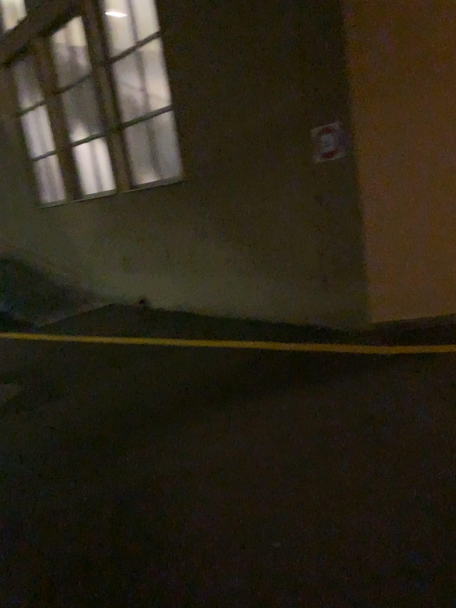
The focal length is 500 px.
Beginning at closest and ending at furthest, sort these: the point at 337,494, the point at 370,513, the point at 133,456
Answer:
the point at 370,513 < the point at 337,494 < the point at 133,456

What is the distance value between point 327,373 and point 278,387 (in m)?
0.43

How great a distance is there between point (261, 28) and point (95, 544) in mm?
4227

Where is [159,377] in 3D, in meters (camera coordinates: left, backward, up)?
(0.61, -4.54, -0.73)

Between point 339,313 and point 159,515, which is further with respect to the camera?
point 339,313

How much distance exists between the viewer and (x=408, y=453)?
8.90 ft

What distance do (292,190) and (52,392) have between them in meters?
2.91

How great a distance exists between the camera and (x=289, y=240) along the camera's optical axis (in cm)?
482

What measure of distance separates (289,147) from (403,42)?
1.22 meters

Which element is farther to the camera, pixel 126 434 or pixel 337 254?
pixel 337 254

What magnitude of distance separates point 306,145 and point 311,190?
0.39 m

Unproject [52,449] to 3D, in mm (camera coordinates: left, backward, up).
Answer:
(1208, -3475, -1049)

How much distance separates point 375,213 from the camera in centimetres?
442

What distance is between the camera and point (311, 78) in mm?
4250

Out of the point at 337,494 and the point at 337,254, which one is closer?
the point at 337,494

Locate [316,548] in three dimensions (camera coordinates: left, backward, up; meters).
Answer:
(-0.37, -2.12, -1.06)

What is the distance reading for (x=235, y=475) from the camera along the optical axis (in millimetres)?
2779

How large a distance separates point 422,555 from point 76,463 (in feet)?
6.99

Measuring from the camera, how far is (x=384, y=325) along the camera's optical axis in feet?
15.0

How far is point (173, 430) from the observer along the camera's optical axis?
346 cm

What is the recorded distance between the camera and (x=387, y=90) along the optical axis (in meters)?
4.20

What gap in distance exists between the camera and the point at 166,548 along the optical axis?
2271 millimetres

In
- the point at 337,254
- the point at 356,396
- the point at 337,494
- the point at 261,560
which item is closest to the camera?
the point at 261,560
